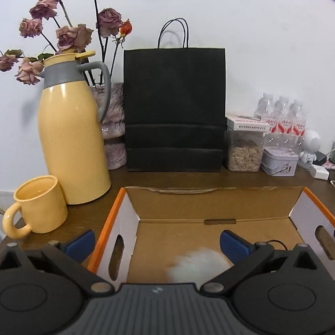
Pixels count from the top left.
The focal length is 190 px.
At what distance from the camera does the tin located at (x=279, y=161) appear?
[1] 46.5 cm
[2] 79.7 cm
[1]
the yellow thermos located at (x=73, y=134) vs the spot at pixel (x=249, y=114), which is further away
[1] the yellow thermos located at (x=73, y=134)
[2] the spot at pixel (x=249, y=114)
[2]
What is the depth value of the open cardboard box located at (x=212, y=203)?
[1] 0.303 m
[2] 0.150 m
[1]
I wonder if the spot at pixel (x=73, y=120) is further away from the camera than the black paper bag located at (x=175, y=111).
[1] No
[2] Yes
[1]
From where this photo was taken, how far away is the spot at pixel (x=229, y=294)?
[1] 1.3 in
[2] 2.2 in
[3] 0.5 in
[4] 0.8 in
[2]
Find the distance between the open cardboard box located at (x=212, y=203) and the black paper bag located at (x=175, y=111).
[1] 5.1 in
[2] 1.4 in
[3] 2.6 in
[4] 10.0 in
[4]
